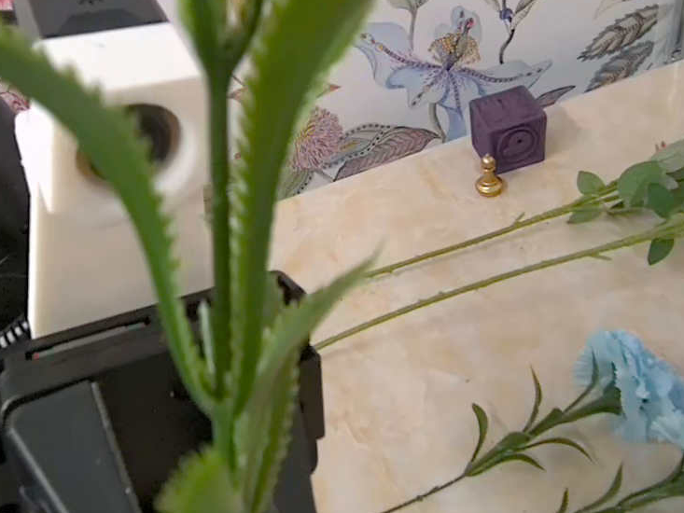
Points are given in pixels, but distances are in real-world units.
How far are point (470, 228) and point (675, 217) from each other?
16.2 cm

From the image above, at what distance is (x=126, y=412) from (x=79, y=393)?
0.040 feet

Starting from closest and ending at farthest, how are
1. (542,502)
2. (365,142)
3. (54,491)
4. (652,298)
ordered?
(54,491) < (542,502) < (652,298) < (365,142)

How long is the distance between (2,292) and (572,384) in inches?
17.08

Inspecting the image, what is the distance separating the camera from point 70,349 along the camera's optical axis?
0.150 m

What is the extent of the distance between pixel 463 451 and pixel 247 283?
1.452ft

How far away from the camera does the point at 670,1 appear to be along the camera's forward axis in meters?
0.772

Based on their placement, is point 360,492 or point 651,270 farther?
point 651,270

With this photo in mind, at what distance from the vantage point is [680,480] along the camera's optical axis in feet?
1.441

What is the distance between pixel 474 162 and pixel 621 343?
0.921 ft

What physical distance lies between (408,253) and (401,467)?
20.4cm

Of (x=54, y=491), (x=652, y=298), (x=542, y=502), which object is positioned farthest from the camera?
(x=652, y=298)

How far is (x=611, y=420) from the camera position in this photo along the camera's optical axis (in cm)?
49.0

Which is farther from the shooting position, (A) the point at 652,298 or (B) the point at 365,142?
(B) the point at 365,142

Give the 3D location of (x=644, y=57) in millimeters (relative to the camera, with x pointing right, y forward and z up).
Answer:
(355, 817, 228)

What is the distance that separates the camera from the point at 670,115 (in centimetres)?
68.6

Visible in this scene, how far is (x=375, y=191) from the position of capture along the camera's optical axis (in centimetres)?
69.7

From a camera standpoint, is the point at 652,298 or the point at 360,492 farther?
the point at 652,298

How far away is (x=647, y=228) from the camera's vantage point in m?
0.594

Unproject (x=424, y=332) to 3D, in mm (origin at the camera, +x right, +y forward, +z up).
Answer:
(65, 565, -59)

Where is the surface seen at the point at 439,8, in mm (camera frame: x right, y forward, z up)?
(100, 695, 254)

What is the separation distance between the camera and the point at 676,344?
522mm

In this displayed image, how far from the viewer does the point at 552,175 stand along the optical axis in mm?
661
